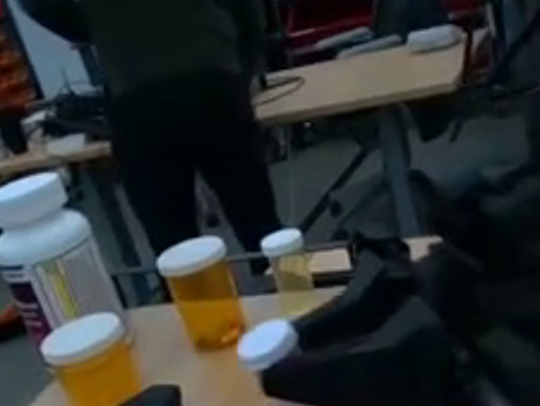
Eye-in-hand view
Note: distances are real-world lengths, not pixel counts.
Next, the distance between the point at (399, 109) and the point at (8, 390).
Approx. 1.77 meters
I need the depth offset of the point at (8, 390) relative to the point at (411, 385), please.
Approx. 2.60 meters
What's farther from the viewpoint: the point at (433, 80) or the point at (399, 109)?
The point at (399, 109)
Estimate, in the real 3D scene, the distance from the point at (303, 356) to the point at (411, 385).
Approx. 0.05 meters
